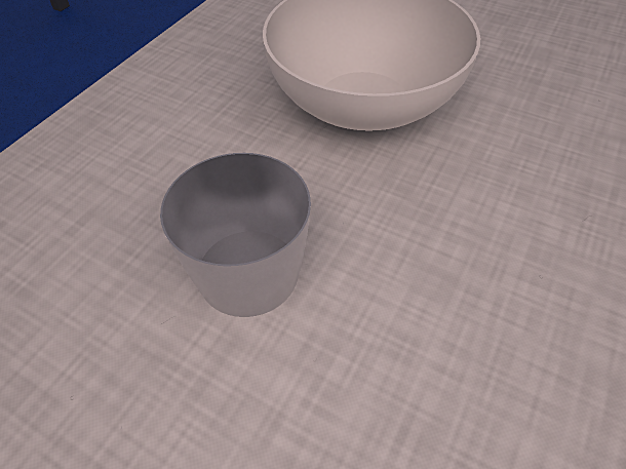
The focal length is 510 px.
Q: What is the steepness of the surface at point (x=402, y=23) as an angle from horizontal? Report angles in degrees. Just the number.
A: 60
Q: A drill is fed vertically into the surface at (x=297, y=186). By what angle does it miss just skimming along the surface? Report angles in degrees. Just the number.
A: 5
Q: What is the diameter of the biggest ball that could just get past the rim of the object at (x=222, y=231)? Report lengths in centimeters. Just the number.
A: 7.4
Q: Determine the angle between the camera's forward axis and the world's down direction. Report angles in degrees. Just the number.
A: 38
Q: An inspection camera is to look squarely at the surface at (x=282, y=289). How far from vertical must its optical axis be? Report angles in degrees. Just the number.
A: 81
